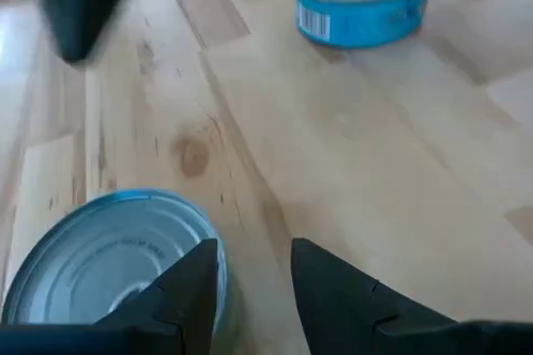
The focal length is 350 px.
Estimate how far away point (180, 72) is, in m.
0.246
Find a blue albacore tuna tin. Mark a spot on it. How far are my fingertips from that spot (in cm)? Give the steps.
Where the fingertips would meet: at (259, 256), depth: about 11.0 cm
Blue albacore tuna tin: at (339, 22), depth: about 20.7 cm
Forward = object depth - fingertip depth = 20.7 - 11.0 = 9.7 cm
Right of the fingertips: about 5.8 cm
Down from the fingertips: about -12.3 cm
Distance = sqrt(forward^2 + right^2 + down^2) = sqrt(9.7^2 + 5.8^2 + (-12.3)^2) = 16.7 cm
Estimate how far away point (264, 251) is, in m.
0.153
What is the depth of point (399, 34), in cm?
21.1
